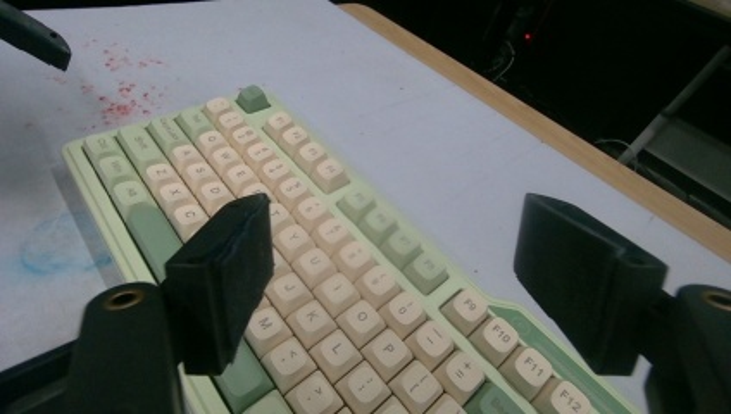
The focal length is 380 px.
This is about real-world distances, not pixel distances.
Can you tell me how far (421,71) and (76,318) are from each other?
399mm

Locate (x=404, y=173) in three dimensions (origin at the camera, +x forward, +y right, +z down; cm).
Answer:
(30.8, 3.2, -2.7)

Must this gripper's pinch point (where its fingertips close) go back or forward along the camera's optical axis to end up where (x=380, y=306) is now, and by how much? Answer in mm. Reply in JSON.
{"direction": "forward", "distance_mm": 71}

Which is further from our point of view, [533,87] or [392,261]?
[533,87]

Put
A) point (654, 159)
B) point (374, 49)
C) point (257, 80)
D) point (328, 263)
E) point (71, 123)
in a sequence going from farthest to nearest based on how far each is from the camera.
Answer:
point (654, 159) → point (374, 49) → point (257, 80) → point (71, 123) → point (328, 263)

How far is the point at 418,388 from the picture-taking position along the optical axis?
0.159 m

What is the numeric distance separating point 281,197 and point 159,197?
6.6 centimetres

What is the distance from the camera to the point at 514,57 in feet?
5.611

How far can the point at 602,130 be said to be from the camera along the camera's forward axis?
1.489 meters

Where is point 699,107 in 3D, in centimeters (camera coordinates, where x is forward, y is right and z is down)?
(123.6, 111.0, -32.9)

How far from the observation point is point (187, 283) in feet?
0.218

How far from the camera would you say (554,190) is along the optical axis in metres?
0.332

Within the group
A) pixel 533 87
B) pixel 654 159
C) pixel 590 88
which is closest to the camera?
pixel 654 159

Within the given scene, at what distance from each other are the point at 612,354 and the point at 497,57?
1930 millimetres

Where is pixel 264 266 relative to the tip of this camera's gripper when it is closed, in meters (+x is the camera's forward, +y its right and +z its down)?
(-0.020, -0.033, 0.008)

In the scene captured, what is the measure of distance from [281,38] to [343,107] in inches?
5.59

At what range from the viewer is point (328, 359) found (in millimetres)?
162

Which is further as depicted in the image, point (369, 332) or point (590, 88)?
point (590, 88)

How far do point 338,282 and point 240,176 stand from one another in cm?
9.1

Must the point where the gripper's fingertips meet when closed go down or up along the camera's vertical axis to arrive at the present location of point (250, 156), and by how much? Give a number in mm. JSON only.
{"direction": "up", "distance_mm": 38}

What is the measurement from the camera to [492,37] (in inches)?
65.23

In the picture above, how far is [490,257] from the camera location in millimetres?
263

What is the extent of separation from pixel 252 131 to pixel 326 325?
0.142 meters

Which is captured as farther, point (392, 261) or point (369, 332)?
point (392, 261)

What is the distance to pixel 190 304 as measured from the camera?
0.067 m

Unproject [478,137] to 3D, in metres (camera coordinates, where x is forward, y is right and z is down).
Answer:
(0.370, 0.112, -0.069)

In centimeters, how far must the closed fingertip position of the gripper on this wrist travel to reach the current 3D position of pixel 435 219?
17.1
